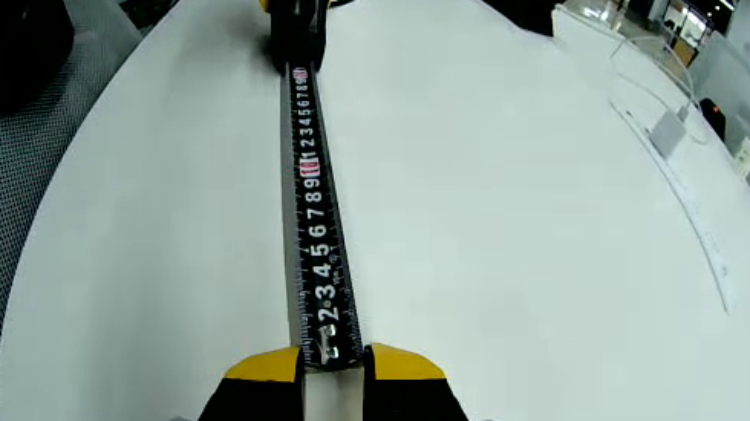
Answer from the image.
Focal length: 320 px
Q: Is the breadth of the tape measure smaller than 0.011 metres? True or false?
A: False
